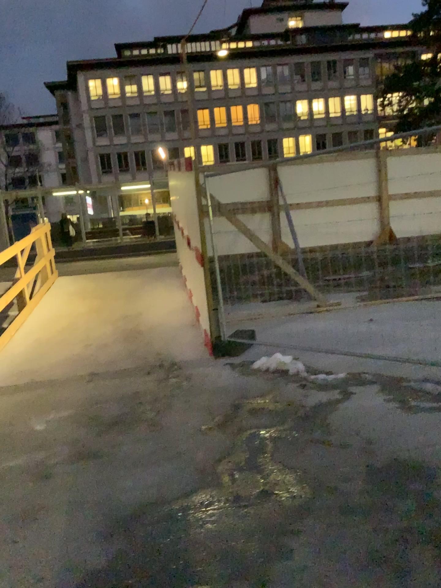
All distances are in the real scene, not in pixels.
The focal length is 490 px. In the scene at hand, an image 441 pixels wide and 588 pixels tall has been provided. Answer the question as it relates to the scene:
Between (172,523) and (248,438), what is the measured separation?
966 mm

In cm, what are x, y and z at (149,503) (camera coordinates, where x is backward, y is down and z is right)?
(-266, 118, -38)

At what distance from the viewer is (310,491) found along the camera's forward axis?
260 cm

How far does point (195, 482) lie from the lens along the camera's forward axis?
282 centimetres

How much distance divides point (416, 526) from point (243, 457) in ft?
3.67

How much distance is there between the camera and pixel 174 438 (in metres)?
3.42

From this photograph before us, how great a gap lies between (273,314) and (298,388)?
1.03 meters

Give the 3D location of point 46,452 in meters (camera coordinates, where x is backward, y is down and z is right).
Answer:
(-3.38, 1.15, -1.21)

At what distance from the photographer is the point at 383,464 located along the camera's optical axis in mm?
2785

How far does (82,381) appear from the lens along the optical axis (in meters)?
4.85

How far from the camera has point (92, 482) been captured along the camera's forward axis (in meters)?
2.92

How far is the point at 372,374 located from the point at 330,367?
404 millimetres

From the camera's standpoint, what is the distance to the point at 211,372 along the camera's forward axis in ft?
15.6

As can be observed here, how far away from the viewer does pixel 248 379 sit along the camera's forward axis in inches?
177

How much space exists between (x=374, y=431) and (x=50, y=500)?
204 cm

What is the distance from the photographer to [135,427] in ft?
12.0

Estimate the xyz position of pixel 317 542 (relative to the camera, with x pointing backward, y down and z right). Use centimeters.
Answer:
(-220, 115, 44)
